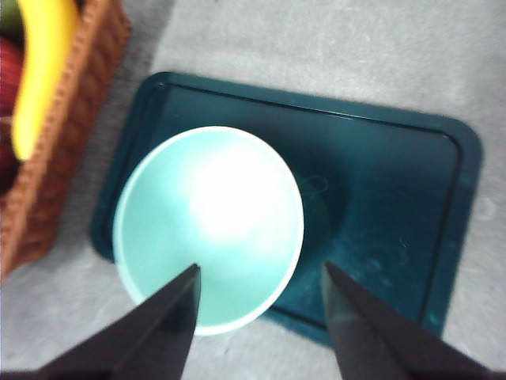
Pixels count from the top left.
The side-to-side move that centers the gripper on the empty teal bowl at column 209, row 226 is 1.5in left.
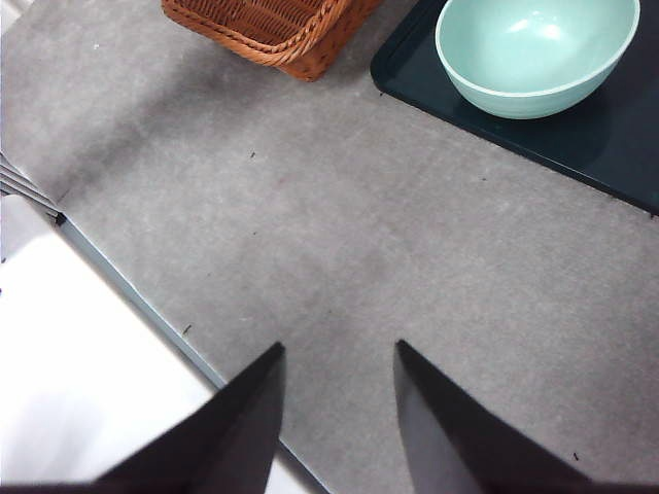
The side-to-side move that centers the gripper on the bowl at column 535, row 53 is 5.8in right.
